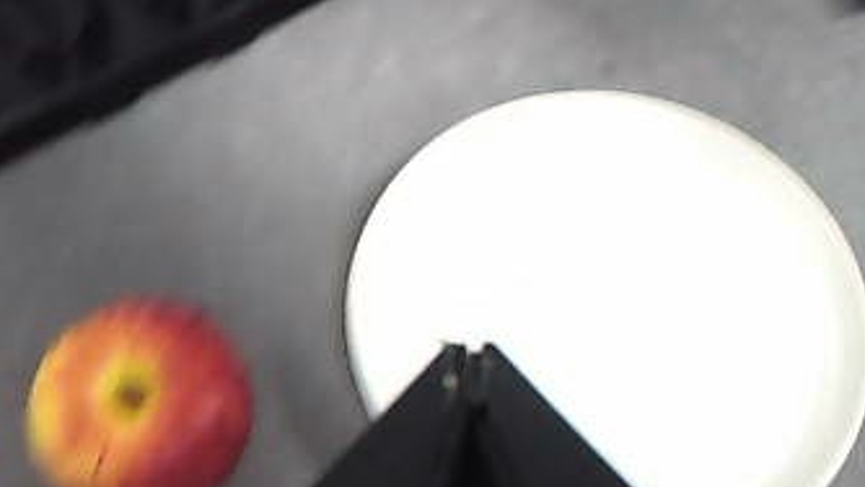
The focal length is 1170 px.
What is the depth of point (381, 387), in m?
0.451
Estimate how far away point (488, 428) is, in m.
0.107
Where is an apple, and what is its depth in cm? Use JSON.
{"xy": [135, 415], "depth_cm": 38.7}
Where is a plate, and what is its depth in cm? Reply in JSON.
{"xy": [620, 239], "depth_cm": 49.5}
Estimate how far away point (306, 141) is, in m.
0.524
